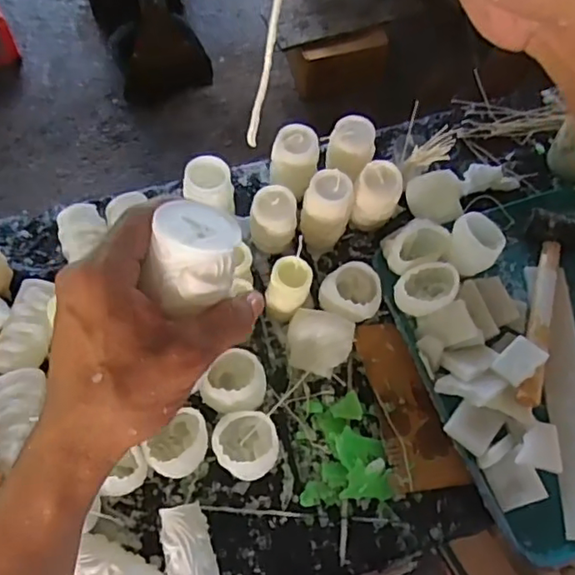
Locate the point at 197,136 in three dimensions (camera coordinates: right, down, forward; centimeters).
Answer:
(-32.0, -53.5, 211.5)

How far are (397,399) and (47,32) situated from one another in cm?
215.0

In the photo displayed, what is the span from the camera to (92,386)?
0.284 m

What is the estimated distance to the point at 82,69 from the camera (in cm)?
206.9

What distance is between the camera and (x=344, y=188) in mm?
797

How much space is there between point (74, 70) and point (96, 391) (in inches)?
81.31

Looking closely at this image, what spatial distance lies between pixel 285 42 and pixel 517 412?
1.663m

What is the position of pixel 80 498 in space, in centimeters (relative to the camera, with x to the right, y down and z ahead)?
(-10.0, 10.2, 28.8)

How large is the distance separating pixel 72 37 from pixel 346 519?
2.087m

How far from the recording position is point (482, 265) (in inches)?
31.90

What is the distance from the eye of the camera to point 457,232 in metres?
0.811

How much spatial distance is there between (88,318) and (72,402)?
1.58 inches

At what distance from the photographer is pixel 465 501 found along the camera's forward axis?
0.714 meters

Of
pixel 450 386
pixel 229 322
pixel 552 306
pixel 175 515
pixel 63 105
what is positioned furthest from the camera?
pixel 63 105

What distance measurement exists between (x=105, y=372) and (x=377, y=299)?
0.540 meters

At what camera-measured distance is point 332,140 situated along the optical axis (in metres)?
0.849

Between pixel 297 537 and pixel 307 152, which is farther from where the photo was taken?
pixel 307 152

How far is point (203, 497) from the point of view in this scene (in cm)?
71.3

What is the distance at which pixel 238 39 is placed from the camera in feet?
7.993

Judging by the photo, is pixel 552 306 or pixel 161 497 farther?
pixel 552 306

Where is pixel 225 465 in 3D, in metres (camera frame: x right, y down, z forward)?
(-0.070, 0.201, 0.676)

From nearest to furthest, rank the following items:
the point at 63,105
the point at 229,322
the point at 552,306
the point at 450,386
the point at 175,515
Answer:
the point at 229,322 → the point at 175,515 → the point at 450,386 → the point at 552,306 → the point at 63,105

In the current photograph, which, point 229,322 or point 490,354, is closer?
point 229,322
